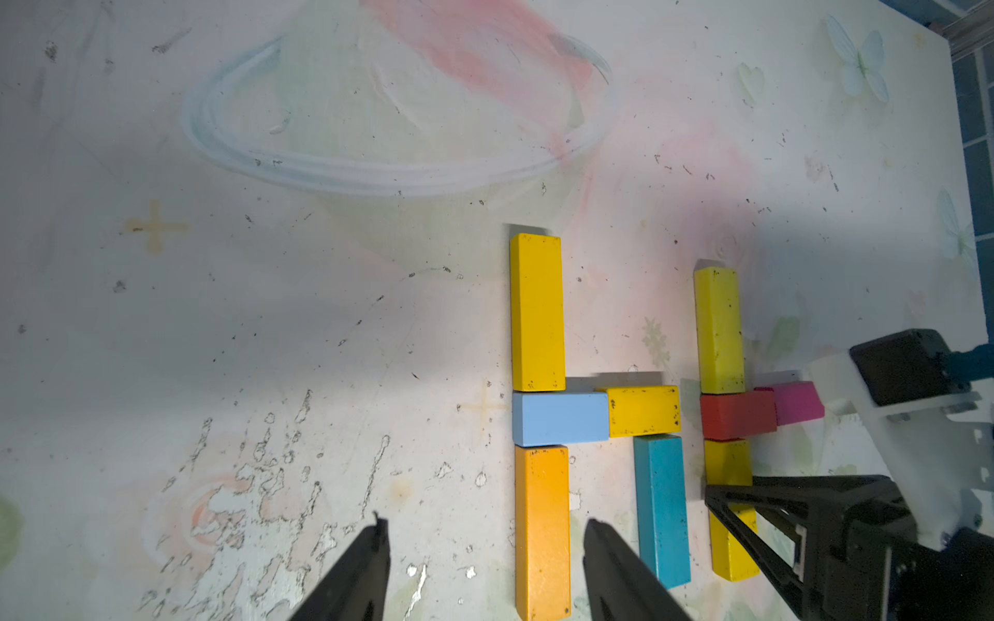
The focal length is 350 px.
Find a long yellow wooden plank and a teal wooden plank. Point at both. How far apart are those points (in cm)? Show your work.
Long yellow wooden plank: pixel (536, 311), depth ≈ 21.0 cm
Teal wooden plank: pixel (661, 511), depth ≈ 22.8 cm
Offset across the image ≈ 14.7 cm
Depth offset = 22.8 − 21.0 = 1.8 cm
Straight-line distance = √(offset across the image² + depth offset²) = √(14.7² + 1.8²) = 14.8 cm
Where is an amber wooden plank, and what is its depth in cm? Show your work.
Pixel: (542, 532)
Edge pixels: (516, 533), (570, 533)
Size in the image = 570 − 516 = 54 px
Physical size ≈ 3.2 cm
Depth = focal length × physical size ÷ size in the image = 350 × 3.2 ÷ 54 = 20.7 cm
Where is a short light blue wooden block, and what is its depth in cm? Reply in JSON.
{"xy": [559, 418], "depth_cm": 20.8}
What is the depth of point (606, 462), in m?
0.23
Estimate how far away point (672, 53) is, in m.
0.28
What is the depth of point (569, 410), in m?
0.21
